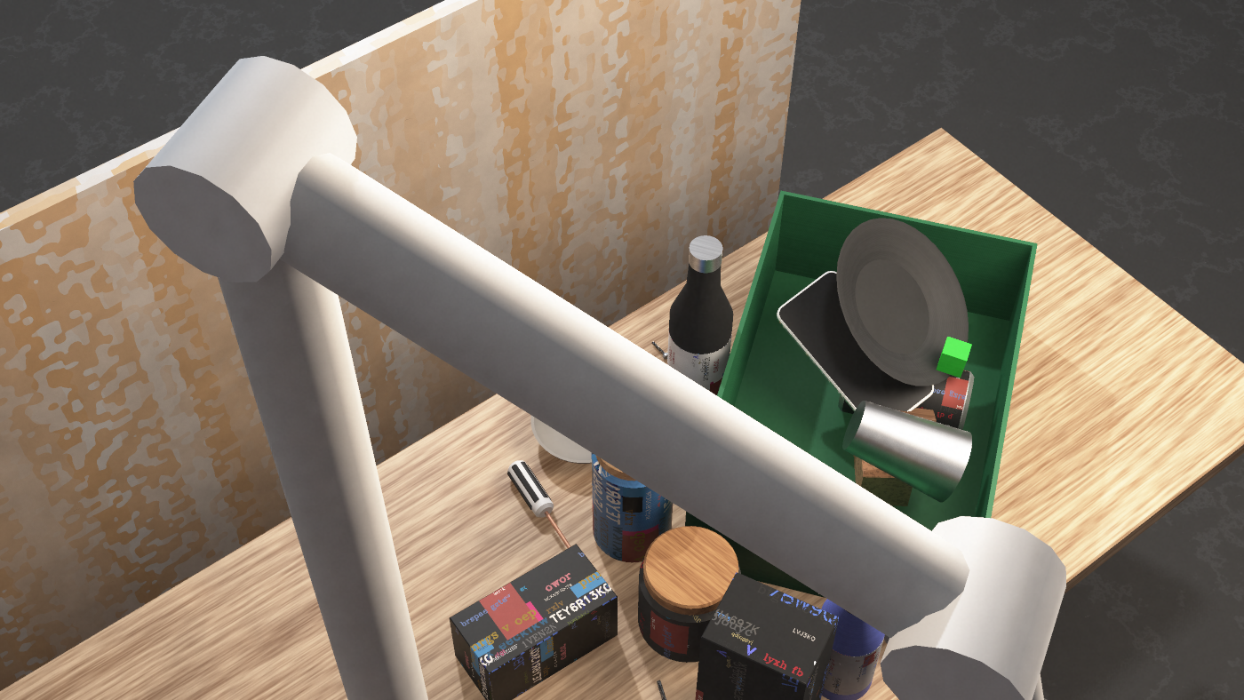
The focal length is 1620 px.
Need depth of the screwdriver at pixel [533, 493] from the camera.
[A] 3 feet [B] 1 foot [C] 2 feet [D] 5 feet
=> D
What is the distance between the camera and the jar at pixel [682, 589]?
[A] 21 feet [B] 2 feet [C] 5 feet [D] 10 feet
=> C
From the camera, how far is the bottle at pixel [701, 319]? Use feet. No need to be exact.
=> 5 feet
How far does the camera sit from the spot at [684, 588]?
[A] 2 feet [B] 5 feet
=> B
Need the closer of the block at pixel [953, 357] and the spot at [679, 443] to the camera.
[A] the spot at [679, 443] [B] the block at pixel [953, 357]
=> A
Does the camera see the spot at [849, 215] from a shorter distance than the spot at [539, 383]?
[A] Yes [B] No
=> B
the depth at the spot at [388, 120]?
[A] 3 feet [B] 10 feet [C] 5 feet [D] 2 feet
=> C
